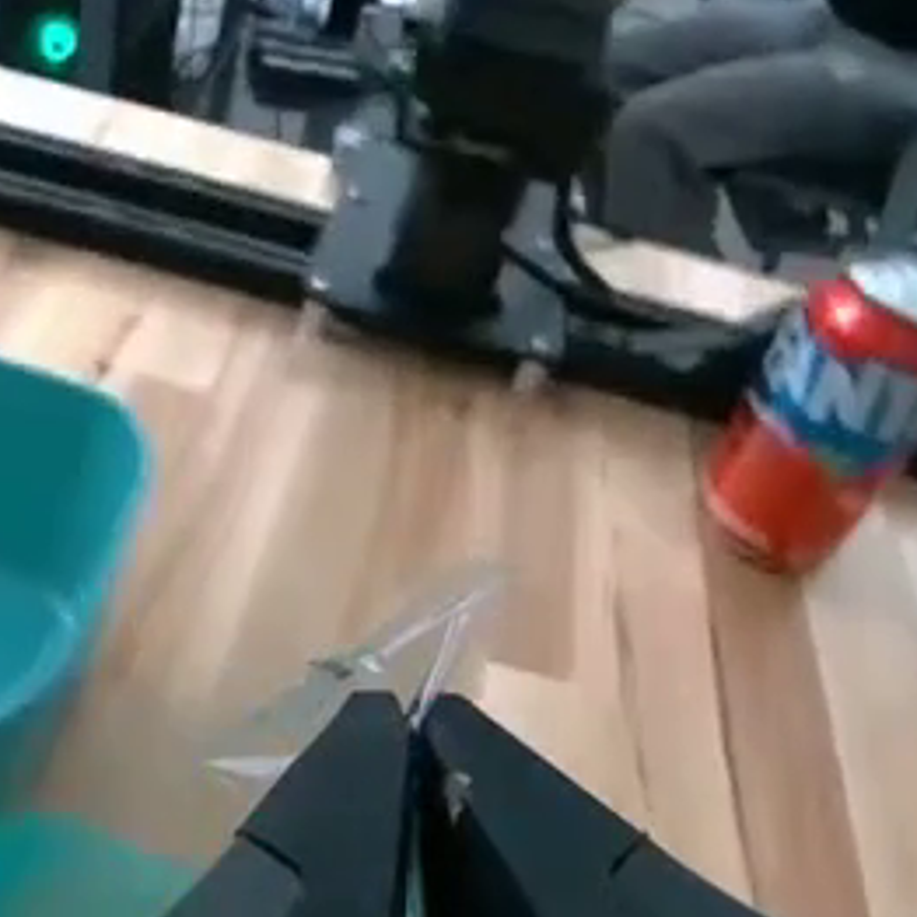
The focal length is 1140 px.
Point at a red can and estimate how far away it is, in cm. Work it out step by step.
Location: (869, 358)
Opposite edges: (768, 350), (908, 455)
Size in pixels = √((908 - 768)² + (455 - 350)²) = 175 px
Real size ≈ 6.5 cm
Depth = focal length · real size / size in pixels = 1140 · 6.5 / 175 = 42.3 cm
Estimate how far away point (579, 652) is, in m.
0.420
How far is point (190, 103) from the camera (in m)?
2.368
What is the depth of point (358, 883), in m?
0.068
